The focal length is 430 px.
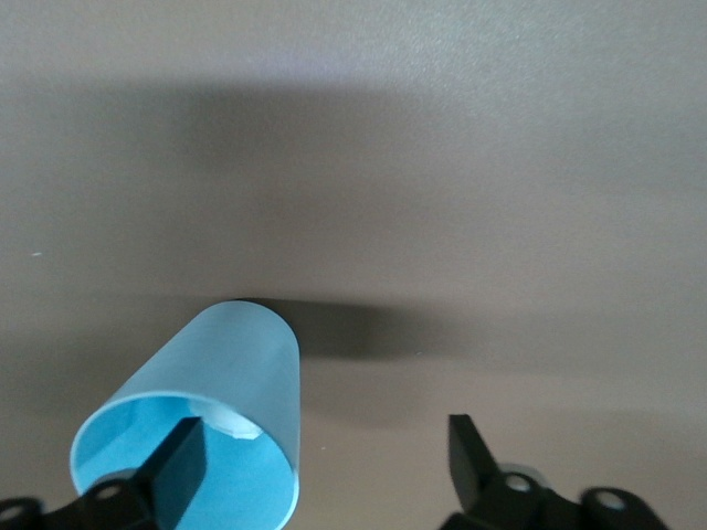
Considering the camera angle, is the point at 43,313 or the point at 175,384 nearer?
the point at 175,384

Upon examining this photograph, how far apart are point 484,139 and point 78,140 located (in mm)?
164

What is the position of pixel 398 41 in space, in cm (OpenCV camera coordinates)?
(1.6, -8.3, 15.7)

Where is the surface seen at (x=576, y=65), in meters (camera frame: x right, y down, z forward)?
(0.083, -0.076, 0.160)

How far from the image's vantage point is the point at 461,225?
185mm

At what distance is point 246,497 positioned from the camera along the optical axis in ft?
0.542

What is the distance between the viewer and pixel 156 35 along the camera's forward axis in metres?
0.157

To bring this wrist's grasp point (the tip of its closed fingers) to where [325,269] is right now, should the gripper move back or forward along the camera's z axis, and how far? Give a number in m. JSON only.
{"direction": "forward", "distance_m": 0.029}

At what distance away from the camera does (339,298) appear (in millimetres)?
199

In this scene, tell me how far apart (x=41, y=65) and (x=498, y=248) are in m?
0.197

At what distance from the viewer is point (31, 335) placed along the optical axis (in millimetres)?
208

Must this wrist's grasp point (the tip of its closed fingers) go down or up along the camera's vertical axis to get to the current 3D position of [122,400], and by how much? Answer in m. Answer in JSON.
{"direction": "up", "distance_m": 0.019}

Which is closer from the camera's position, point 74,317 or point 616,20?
point 616,20

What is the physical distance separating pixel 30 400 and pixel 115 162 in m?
0.143

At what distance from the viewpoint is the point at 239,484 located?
0.565 ft

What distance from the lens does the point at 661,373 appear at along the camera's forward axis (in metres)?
0.215

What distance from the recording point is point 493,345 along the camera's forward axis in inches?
8.20

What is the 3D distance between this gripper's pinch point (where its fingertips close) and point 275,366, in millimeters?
29

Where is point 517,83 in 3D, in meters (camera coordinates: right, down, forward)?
(0.062, -0.070, 0.162)

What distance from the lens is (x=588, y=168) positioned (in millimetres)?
175

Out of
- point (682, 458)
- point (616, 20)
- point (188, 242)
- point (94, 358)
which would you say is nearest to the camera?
point (616, 20)

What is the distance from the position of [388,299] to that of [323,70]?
10.1 cm

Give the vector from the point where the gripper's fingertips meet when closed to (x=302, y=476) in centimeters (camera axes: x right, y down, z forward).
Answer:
(-2.0, 6.1, 8.0)

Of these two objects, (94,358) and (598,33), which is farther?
(94,358)

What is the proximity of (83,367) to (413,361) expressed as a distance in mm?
167

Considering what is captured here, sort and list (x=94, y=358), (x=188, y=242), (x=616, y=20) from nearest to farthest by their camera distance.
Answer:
(x=616, y=20) → (x=188, y=242) → (x=94, y=358)

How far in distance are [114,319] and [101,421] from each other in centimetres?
7.0
